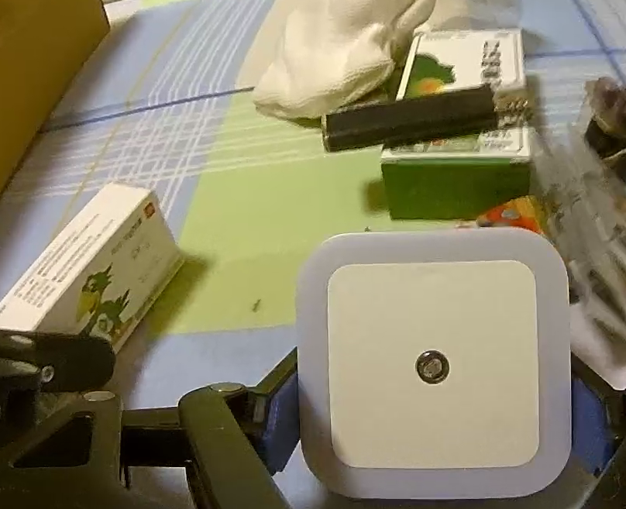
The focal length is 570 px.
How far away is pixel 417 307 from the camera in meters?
0.119

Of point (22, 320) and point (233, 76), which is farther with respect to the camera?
point (233, 76)

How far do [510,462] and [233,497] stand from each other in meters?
0.066

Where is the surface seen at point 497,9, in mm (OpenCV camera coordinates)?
(101, -141, 300)

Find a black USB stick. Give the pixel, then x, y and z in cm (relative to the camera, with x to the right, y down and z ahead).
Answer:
(413, 122), at (3.7, -5.0, 21.5)

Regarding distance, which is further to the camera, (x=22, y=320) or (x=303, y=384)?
(x=22, y=320)

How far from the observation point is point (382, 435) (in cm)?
11.8

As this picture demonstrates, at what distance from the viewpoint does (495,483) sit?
0.110 meters

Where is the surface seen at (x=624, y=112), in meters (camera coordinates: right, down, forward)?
(0.122, -0.057, 0.203)

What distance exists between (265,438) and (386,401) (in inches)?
1.12

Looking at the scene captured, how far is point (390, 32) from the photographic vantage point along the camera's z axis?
10.95 inches

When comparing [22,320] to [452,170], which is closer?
[22,320]

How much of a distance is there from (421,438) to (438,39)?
22.6 cm

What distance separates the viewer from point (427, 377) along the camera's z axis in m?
0.117

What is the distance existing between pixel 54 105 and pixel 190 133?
0.469 ft

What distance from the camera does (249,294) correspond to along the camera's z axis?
226 mm

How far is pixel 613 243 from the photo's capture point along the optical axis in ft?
0.487

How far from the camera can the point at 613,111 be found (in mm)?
206

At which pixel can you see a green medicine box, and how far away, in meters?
(458, 145), 0.211 meters
